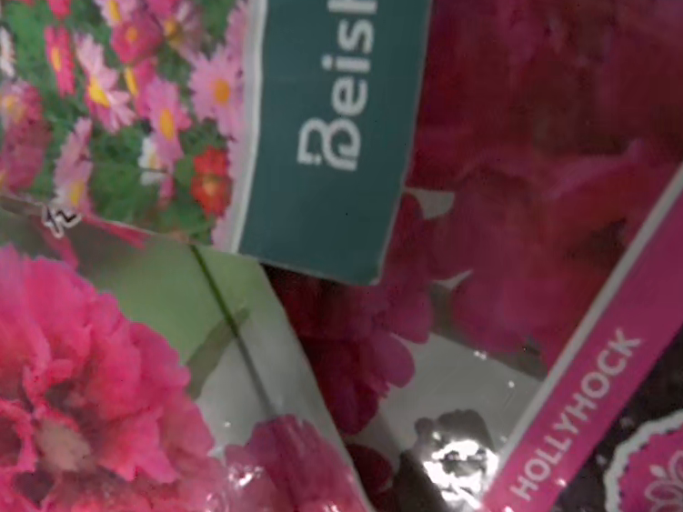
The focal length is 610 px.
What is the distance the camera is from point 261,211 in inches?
3.44

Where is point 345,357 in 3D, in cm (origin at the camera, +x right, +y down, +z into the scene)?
(0.1, 1.6, 10.2)

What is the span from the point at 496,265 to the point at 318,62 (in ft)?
0.12

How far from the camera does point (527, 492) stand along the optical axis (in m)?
0.10

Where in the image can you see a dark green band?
[350, 29]

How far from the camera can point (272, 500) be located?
106 mm

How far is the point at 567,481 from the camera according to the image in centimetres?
9.3

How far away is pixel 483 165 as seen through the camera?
8.8cm

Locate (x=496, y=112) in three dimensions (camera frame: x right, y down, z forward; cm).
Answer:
(2.2, -1.8, 8.7)

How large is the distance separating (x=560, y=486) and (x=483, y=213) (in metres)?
0.04

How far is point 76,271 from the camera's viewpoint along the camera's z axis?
0.360 feet

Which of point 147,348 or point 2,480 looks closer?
point 147,348

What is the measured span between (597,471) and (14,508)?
4.75 inches

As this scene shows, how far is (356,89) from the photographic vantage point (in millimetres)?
81

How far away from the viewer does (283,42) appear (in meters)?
0.08

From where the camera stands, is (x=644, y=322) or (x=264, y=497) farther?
(x=264, y=497)

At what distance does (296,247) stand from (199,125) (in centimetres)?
2.2
